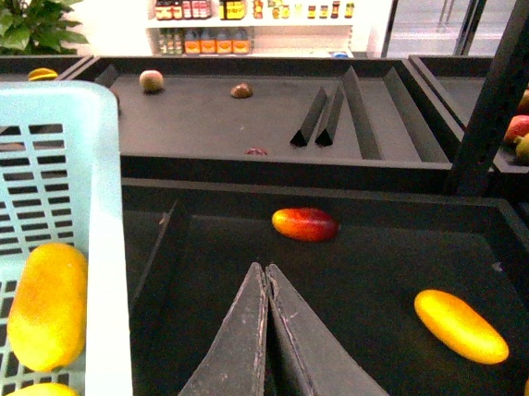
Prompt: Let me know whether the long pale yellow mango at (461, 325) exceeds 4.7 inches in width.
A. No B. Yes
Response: A

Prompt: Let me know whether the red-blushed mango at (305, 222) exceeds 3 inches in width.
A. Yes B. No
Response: B

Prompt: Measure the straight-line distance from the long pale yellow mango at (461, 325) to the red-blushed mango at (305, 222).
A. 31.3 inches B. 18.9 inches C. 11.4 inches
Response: C

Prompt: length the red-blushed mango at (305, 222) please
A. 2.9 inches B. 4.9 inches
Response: B

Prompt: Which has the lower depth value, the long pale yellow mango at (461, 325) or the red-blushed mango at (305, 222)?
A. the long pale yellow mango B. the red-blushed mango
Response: A

